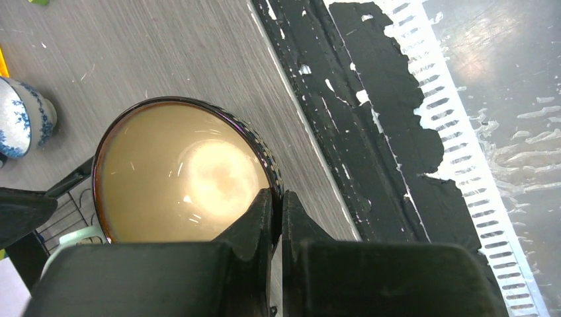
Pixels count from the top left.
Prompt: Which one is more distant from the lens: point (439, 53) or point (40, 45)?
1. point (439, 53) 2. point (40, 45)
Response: 2

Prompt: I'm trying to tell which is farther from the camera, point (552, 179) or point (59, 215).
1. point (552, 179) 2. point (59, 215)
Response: 2

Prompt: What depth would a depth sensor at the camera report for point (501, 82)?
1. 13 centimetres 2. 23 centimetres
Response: 2

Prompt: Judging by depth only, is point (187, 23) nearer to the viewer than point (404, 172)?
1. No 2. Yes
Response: 1

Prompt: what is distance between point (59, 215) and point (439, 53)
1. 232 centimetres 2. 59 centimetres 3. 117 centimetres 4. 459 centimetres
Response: 2

